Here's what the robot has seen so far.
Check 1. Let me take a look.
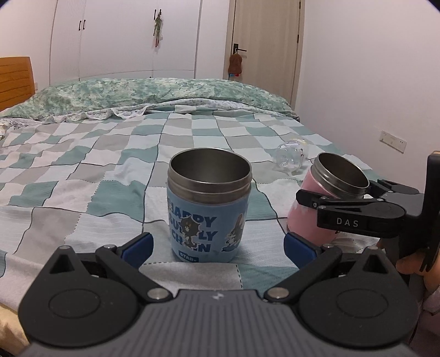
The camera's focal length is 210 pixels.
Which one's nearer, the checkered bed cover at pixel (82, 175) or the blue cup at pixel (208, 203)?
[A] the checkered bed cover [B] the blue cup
B
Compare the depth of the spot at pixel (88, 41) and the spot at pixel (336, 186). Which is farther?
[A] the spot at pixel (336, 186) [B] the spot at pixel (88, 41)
B
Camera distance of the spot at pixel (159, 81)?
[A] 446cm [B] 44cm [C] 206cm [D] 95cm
D
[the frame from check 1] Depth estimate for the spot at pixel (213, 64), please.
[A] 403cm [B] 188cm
B
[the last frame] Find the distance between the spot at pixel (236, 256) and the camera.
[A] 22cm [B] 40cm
A
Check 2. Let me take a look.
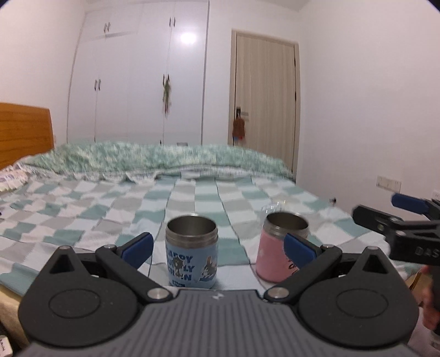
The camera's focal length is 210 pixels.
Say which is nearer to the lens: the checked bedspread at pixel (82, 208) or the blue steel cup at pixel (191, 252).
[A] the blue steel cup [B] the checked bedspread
A
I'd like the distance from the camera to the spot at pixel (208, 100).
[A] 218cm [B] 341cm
A
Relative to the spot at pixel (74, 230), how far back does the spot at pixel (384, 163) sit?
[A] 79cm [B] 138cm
A
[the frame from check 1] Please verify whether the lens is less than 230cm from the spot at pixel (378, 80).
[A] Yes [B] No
A
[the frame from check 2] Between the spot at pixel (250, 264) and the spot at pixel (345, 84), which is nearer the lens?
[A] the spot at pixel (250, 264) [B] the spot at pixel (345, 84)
A
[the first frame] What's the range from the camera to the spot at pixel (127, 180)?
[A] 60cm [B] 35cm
B
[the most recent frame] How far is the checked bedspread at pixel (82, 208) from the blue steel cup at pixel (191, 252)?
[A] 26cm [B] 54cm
B
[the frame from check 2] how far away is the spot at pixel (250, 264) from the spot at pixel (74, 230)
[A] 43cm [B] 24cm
A
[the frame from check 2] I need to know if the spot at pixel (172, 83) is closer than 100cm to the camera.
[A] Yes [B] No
B
